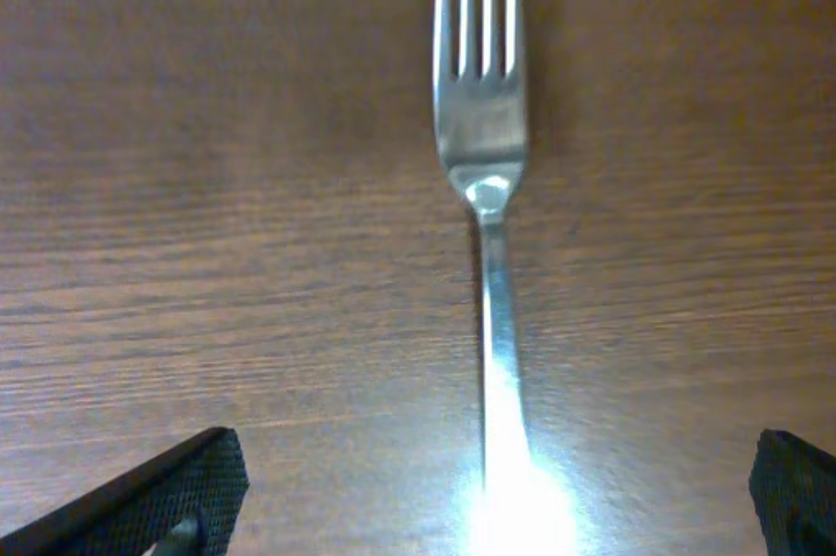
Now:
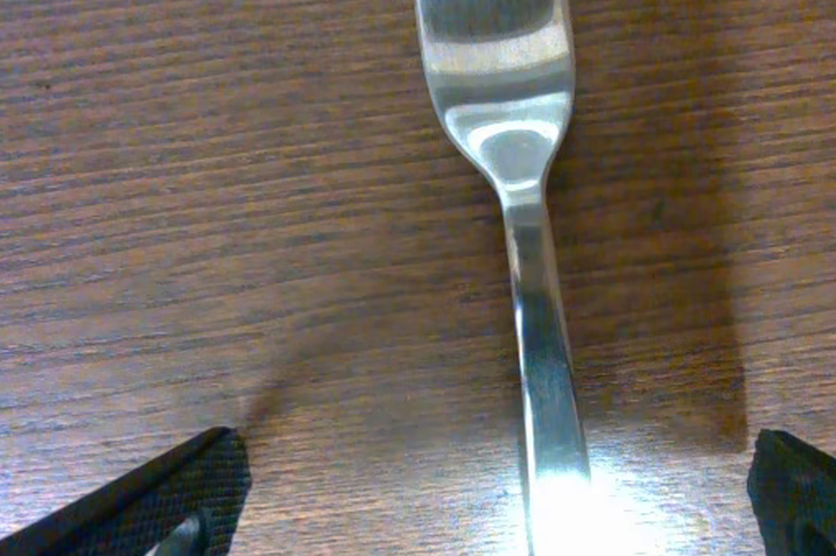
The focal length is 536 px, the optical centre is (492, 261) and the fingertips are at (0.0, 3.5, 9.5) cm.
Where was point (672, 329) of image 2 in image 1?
[583, 305]
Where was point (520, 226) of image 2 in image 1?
[491, 241]
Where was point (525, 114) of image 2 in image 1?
[498, 170]
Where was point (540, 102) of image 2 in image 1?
[507, 165]
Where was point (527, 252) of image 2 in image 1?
[494, 261]
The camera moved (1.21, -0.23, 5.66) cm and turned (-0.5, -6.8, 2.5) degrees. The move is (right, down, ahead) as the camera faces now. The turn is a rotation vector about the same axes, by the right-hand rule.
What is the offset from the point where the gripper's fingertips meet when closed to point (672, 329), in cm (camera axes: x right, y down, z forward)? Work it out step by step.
Match in image 1: (583, 305)
Lens distortion: small
With the camera's turn undone = (583, 305) rotated by (0.5, 6.8, -2.5) degrees = (652, 296)
Parallax in y = 296 - 329 = -33 px
Pixels from centre = 296 - 261 = 35 px
Depth = (focal length * move down - pixels from centre * move ahead) / parallax = (536 * (-0.23) - 35 * 5.66) / (-33) = (-123.28 - 198.1) / (-33) = -321.38 / (-33) = 9.7 cm
Right of the camera = (x - centre x) * depth / focal length = (672 - 492) * 9.7 / 536 = 3.3 cm
Down from the camera = (y - centre y) * depth / focal length = (329 - 261) * 9.7 / 536 = 1.2 cm
From the fingertips = (right, down, depth) - fingertips = (3.3, 1.2, 9.7) - (0.0, 3.5, 9.5) = (3.3, -2.3, 0.2) cm
Between the fingers? no
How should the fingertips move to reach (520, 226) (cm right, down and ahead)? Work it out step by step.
Match in image 1: (491, 241)
Lens distortion: small
With the camera's turn undone = (491, 241) rotated by (0.5, 6.8, -2.5) degrees = (554, 235)
Parallax in x = 554 - 520 = 34 px
Pixels from centre = 554 - 492 = 62 px
Depth = (focal length * move right - pixels from centre * move ahead) / parallax = (536 * 1.21 - 62 * 5.66) / 34 = (648.56 - 350.92) / 34 = 297.64 / 34 = 8.8 cm
Right of the camera = (x - centre x) * depth / focal length = (520 - 492) * 8.8 / 536 = 0.5 cm
Down from the camera = (y - centre y) * depth / focal length = (226 - 261) * 8.8 / 536 = -0.6 cm
From the fingertips = (right, down, depth) - fingertips = (0.5, -0.6, 8.8) - (0.0, 3.5, 9.5) = (0.5, -4.1, -0.7) cm
Between the fingers? no
